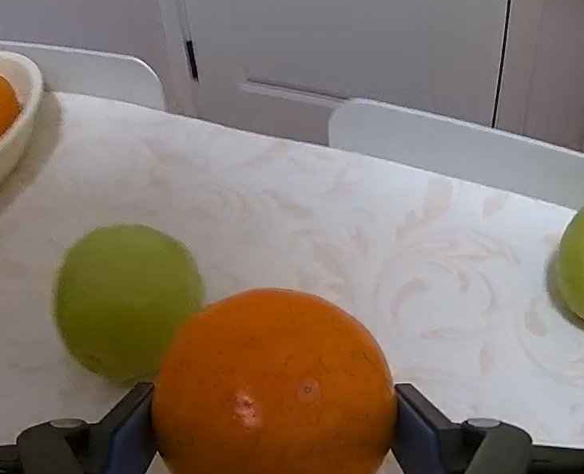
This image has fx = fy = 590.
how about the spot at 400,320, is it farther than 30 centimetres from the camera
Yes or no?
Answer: No.
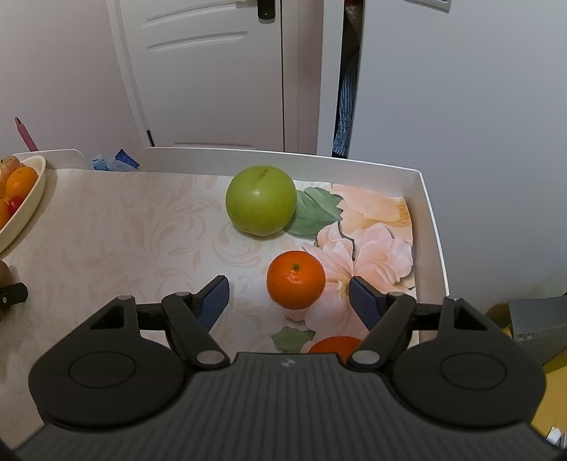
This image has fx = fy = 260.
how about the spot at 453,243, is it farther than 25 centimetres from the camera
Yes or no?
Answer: Yes.
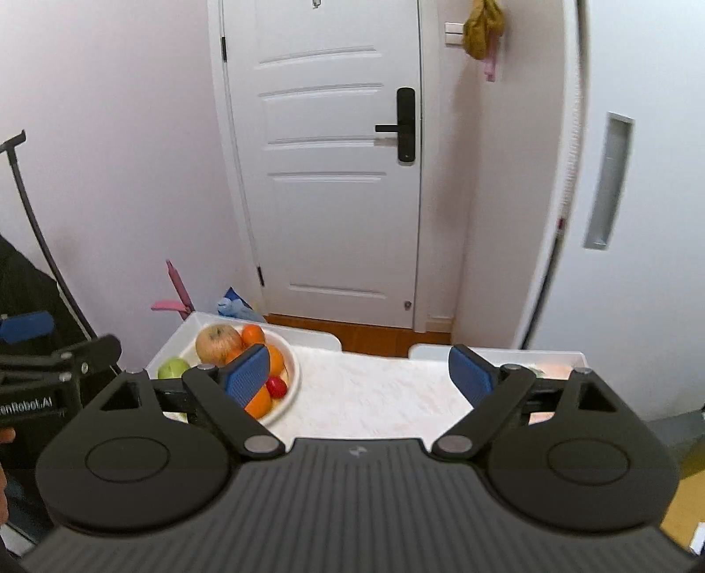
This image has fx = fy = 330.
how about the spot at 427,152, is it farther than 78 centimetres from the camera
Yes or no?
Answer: Yes.
